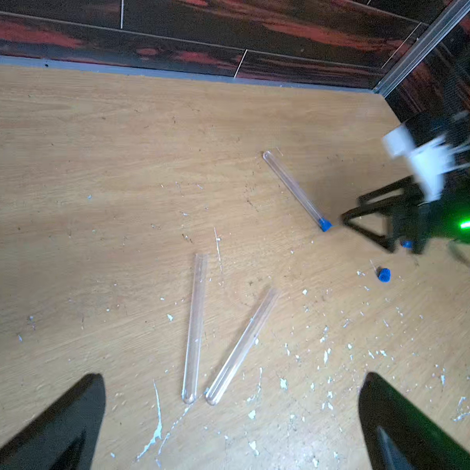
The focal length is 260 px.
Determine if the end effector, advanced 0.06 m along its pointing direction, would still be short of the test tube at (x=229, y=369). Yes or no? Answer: yes
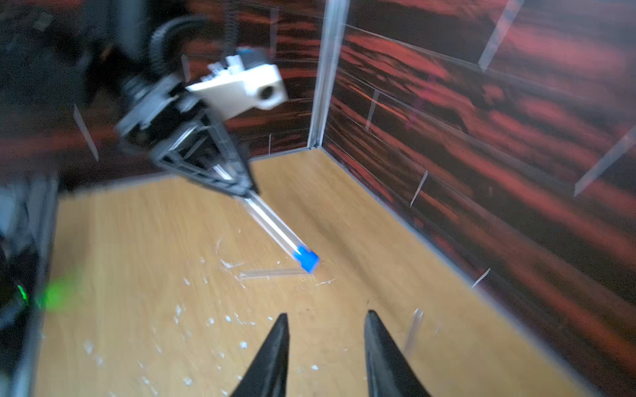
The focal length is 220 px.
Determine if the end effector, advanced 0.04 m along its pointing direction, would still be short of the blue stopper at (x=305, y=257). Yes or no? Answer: yes
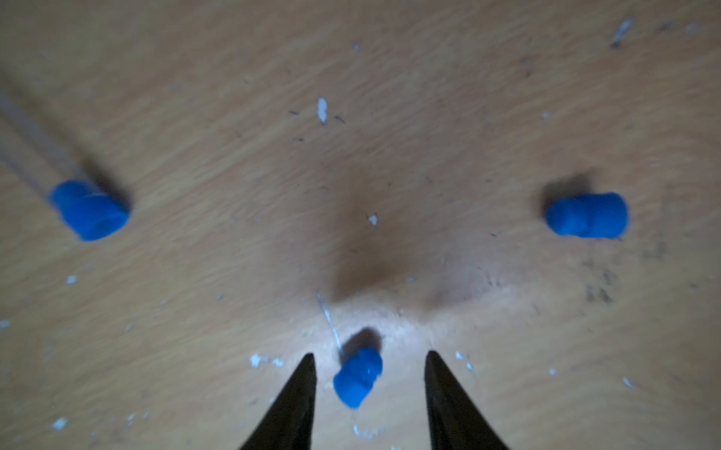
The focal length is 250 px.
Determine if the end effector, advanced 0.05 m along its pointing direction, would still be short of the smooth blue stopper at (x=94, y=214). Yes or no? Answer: no
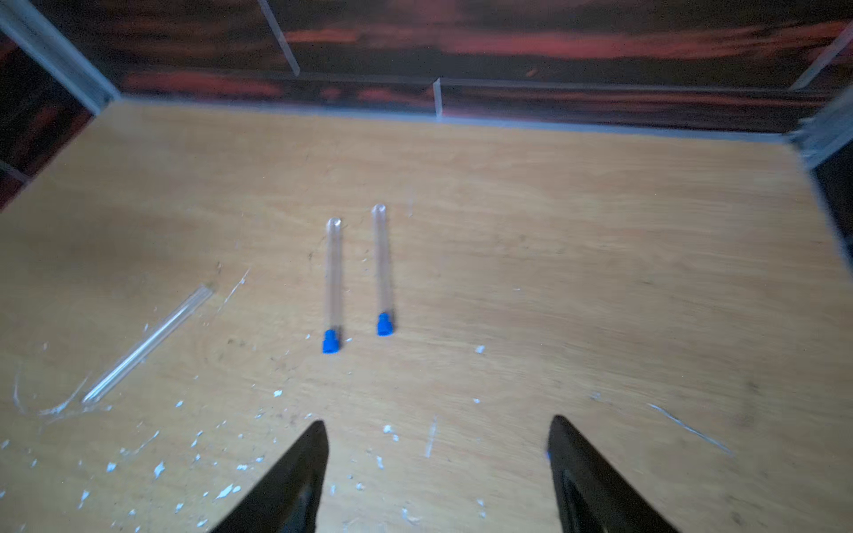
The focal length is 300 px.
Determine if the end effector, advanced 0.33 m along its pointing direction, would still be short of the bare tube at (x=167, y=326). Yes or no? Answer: no
